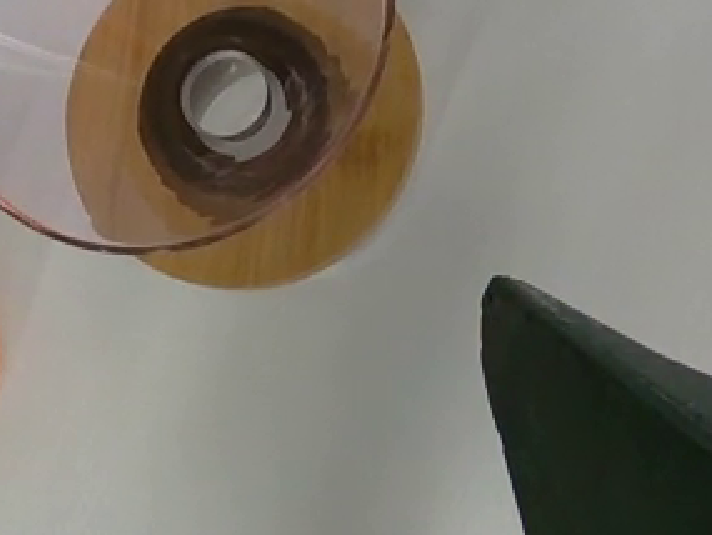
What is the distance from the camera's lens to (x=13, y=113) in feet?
0.866

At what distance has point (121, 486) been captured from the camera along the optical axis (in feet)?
1.498

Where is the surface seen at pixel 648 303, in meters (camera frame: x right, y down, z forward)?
(0.119, 0.014, 0.431)

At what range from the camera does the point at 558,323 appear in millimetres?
126

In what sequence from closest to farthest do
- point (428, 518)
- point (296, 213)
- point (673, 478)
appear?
point (673, 478)
point (296, 213)
point (428, 518)

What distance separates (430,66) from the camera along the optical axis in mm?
453

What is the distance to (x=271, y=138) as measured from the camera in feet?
1.021

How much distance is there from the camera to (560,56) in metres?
0.445

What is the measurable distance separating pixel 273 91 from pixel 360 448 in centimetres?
19.0

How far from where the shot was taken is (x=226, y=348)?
45.5 centimetres

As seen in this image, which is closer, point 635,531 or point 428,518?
point 635,531

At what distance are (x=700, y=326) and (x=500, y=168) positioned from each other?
103mm

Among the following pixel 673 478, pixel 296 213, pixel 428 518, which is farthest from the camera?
pixel 428 518

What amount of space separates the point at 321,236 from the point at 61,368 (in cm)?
21.3

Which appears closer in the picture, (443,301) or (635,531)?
(635,531)

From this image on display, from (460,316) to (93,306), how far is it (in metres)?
0.173

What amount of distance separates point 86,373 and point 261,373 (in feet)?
0.285

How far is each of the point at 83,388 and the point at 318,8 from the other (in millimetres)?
237

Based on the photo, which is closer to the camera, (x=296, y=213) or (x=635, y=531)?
(x=635, y=531)

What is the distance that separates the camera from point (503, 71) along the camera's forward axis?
1.470 ft

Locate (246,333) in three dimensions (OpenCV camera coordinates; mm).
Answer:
(-52, 30, 454)

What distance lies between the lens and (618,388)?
0.107 meters

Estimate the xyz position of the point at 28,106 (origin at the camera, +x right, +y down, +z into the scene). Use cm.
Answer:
(-9.7, -4.8, 27.9)
